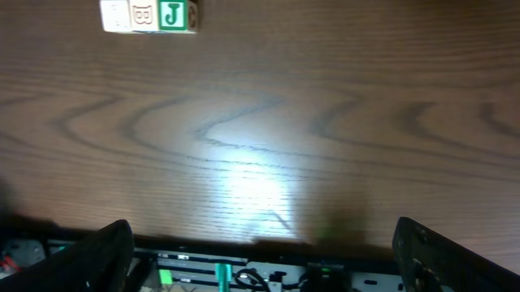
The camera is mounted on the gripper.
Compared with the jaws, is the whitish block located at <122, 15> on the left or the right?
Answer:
Left for the whitish block located at <122, 15>.
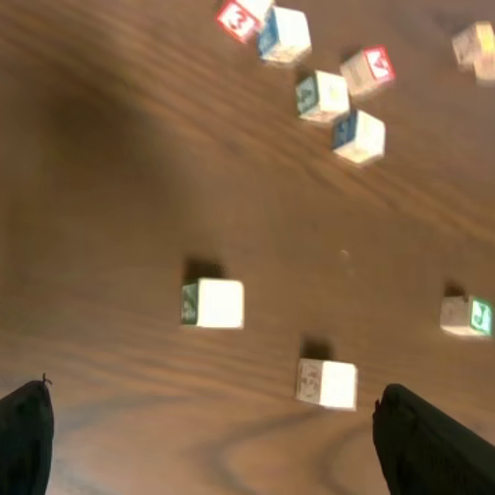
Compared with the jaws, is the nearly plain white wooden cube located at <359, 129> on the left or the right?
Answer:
Right for the nearly plain white wooden cube located at <359, 129>.
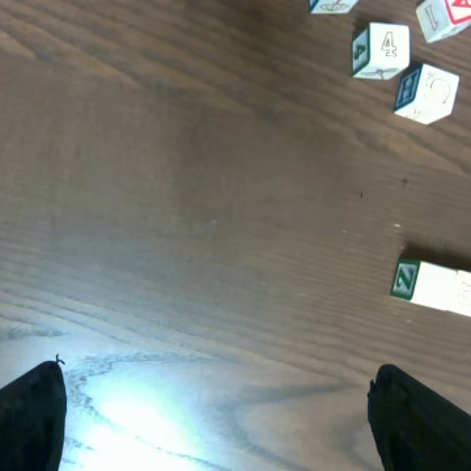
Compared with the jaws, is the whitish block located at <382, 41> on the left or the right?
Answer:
Right for the whitish block located at <382, 41>.
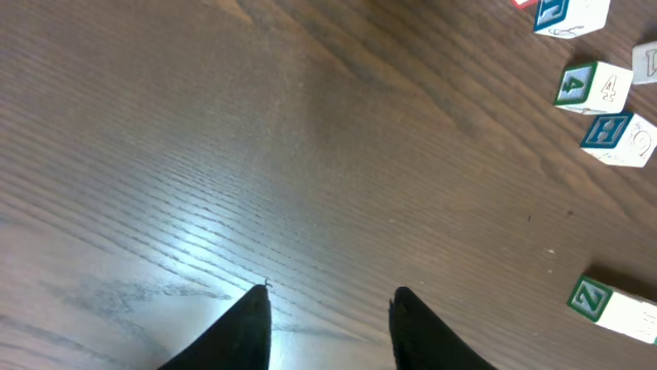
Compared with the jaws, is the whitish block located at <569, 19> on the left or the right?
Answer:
Right for the whitish block located at <569, 19>.
